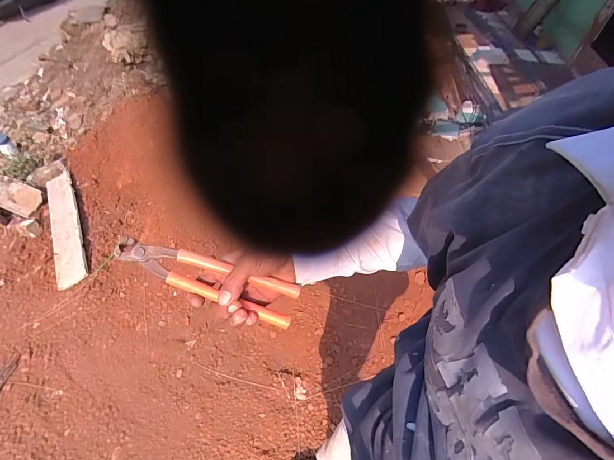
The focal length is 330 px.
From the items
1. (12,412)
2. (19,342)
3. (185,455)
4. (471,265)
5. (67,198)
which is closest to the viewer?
(471,265)

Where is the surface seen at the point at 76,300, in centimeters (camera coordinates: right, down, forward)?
(-118.6, 36.5, 163.7)

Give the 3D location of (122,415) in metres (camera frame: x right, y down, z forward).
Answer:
(-0.737, 0.736, 1.282)

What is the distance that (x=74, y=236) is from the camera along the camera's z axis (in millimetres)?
1800

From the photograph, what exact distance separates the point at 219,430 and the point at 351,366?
0.594 meters

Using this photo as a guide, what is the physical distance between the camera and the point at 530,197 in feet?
0.747

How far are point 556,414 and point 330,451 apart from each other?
724 millimetres

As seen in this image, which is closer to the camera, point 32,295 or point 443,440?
point 443,440

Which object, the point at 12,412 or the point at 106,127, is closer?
the point at 12,412

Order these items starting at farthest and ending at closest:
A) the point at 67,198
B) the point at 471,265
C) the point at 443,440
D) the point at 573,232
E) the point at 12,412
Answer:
the point at 67,198 > the point at 12,412 > the point at 443,440 > the point at 471,265 > the point at 573,232

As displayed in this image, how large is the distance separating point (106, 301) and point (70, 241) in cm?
47.5

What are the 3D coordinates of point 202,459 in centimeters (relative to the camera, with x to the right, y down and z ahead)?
(-38.6, 84.5, 120.3)

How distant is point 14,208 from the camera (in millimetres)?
1985

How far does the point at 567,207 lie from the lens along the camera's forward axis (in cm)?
19.9

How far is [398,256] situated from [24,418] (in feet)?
5.603

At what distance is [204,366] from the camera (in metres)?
1.400

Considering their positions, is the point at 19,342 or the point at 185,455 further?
the point at 19,342

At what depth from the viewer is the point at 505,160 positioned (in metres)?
0.242

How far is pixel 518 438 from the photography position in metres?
0.208

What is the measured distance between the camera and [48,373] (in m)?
1.417

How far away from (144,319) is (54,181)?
4.376ft

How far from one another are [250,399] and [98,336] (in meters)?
0.786

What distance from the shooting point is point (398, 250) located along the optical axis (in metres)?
0.467
